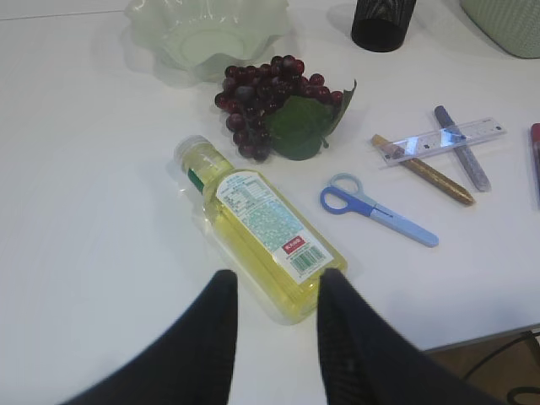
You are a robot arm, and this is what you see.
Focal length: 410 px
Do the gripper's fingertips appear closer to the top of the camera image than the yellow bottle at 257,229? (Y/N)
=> N.
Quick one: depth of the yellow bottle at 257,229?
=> Around 34.0 centimetres.
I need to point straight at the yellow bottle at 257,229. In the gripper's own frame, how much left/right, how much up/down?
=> 1.4 centimetres to the left / 8.0 centimetres down.
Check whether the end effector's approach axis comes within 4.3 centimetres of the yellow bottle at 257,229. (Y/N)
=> N.
